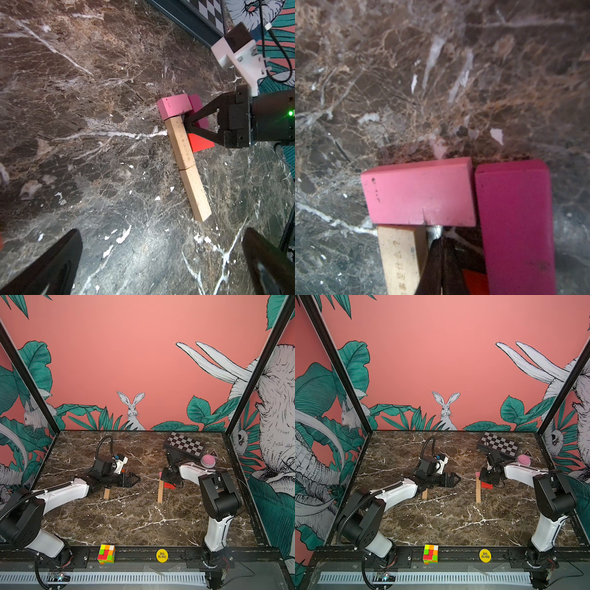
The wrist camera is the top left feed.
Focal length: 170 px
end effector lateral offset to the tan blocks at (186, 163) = 0.04 m to the right.
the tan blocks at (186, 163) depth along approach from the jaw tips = 0.14 m.
